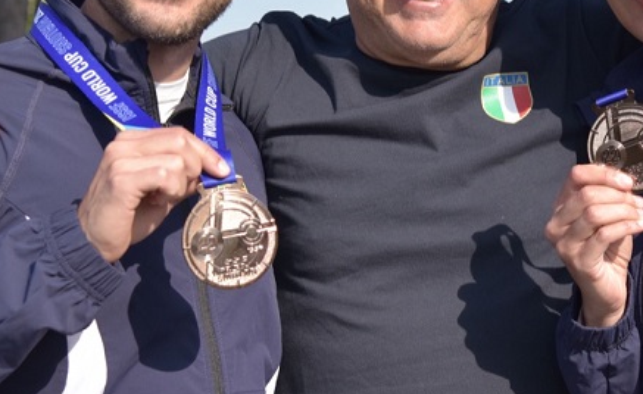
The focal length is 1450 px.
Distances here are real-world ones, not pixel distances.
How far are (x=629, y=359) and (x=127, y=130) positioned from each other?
38.5 inches

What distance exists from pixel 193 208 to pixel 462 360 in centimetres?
66

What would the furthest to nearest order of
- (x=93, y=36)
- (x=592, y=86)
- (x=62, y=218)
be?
1. (x=592, y=86)
2. (x=93, y=36)
3. (x=62, y=218)

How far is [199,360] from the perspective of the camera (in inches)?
96.1

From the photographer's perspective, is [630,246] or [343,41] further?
[343,41]

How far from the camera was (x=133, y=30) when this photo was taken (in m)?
2.61

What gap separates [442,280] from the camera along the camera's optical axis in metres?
2.84

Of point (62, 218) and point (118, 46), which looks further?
point (118, 46)

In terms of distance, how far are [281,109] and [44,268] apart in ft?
3.16

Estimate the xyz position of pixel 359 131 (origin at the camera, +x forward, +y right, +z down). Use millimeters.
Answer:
(2947, 78, -133)

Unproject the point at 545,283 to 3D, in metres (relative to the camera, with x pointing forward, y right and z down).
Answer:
(2.87, 0.44, 0.17)

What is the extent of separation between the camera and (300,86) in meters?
3.06

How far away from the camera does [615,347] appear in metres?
2.59

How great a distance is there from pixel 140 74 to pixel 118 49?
0.06m

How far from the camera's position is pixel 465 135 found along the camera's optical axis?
2935 mm

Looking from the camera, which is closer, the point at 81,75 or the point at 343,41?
the point at 81,75

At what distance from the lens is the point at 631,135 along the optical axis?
102 inches

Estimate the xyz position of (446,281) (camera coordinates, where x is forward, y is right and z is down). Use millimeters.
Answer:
(2836, 244, 165)

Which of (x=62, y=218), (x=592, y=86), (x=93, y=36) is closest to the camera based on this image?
(x=62, y=218)

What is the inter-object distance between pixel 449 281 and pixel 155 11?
77 centimetres

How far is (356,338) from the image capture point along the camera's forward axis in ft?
9.21

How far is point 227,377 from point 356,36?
0.94 meters

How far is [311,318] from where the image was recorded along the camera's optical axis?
2.85m
